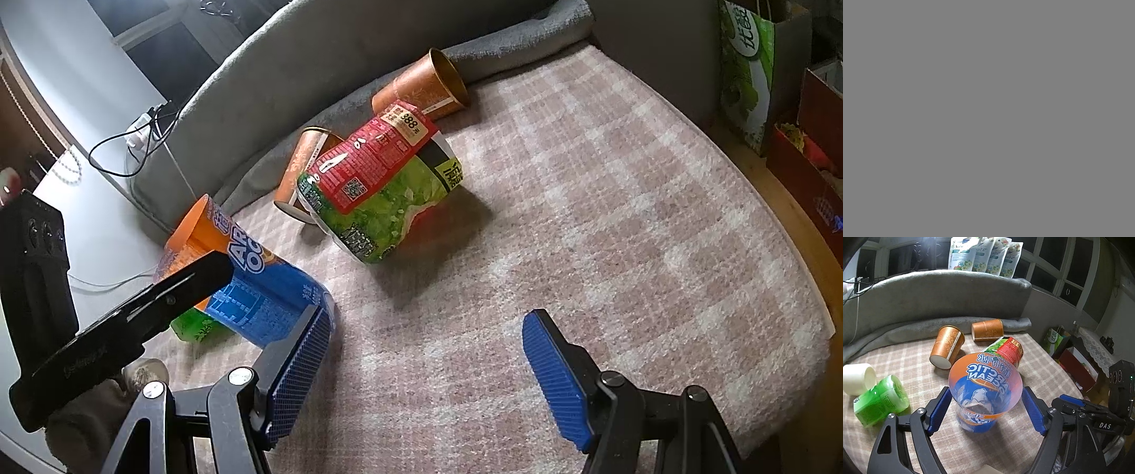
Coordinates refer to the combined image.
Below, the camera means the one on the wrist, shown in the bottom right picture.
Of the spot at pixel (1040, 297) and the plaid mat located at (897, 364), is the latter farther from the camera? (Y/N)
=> N.
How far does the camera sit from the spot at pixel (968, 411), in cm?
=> 8.8
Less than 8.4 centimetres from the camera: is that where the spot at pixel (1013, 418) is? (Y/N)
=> N.
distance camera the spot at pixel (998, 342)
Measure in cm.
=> 23.0
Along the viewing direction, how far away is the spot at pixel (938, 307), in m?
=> 0.294
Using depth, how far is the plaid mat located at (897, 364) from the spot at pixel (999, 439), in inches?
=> 11.2
